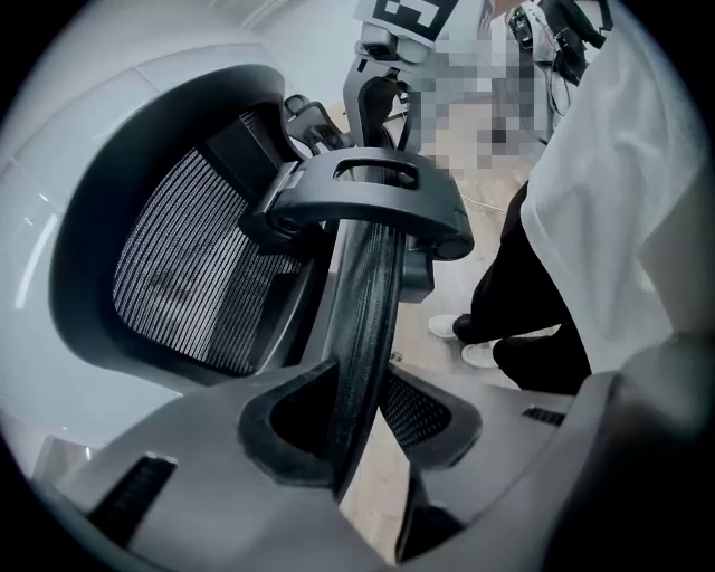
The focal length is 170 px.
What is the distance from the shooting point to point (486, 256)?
79.6cm

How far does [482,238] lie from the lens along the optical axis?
845 millimetres

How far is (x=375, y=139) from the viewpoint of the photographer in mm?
152

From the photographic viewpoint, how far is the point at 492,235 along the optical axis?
82.6 centimetres

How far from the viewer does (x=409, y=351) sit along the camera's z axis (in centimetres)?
76.9

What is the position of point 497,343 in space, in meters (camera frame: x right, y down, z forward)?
(0.609, 0.264, 0.593)

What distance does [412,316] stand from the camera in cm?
84.1

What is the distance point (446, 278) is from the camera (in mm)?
852

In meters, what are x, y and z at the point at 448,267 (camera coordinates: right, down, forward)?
(0.499, -0.089, 0.871)

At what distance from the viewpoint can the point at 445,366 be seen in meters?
0.666

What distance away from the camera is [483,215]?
899 mm

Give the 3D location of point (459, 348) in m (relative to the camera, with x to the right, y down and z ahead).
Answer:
(0.466, 0.299, 0.683)
